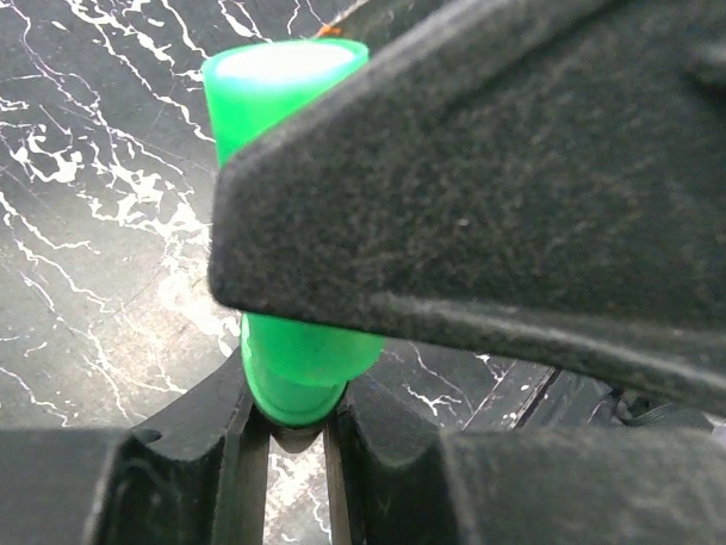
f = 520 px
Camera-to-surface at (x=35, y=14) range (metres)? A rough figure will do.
0.35 m
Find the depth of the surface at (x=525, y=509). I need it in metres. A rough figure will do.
0.03 m
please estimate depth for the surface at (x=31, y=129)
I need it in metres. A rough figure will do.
0.32 m
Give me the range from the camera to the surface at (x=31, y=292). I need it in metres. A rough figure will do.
0.29 m
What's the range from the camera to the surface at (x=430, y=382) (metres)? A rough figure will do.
0.37 m
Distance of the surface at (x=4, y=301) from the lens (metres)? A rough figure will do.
0.29 m
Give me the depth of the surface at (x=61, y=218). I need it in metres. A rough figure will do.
0.31 m
